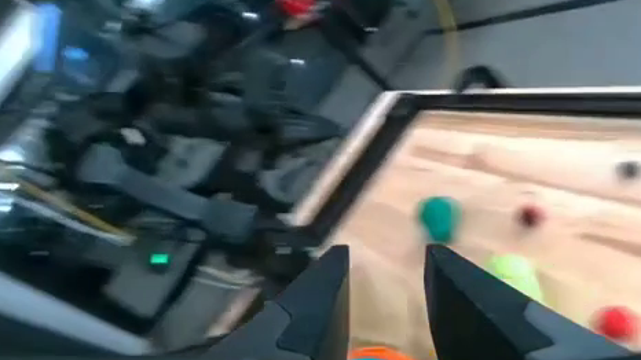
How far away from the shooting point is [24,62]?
3.168 meters

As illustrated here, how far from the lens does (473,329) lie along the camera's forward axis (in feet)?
0.235

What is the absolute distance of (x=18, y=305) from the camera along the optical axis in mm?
3226

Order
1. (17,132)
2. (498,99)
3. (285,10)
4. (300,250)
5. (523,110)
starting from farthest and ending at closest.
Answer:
(17,132) > (285,10) > (300,250) > (498,99) > (523,110)

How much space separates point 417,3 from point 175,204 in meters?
3.536

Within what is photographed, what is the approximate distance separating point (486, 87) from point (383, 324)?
39.2cm

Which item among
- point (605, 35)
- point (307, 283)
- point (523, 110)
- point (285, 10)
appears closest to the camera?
point (307, 283)

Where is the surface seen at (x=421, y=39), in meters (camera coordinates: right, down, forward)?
(0.795, -1.101, 3.452)

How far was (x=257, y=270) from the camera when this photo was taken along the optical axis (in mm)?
745

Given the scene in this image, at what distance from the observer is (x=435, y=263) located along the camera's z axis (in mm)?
91

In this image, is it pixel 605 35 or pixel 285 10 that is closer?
pixel 605 35

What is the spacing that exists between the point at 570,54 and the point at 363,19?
75.55 inches

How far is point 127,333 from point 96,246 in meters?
0.711

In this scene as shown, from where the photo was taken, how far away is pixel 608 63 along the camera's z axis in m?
1.756

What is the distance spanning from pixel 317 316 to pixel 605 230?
406mm

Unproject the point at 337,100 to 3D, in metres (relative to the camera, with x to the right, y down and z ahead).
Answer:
(0.150, -0.652, 3.695)

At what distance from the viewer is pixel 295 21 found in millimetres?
2921

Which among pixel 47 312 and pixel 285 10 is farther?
pixel 47 312

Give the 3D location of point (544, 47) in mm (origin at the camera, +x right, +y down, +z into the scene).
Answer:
(1119, -664, 2161)

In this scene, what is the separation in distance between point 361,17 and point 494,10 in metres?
1.110

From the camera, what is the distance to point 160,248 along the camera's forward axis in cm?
122.9

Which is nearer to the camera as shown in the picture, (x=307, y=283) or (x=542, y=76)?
(x=307, y=283)

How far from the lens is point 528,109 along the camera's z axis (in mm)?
555
